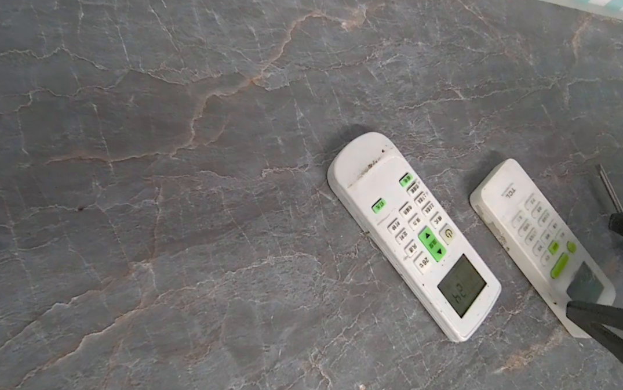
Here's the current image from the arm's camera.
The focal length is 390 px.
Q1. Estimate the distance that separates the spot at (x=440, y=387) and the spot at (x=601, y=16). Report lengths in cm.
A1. About 45.8 centimetres.

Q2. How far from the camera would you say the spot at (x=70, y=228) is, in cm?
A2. About 21.8 centimetres.

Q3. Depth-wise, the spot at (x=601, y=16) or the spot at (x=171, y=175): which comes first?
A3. The spot at (x=171, y=175).

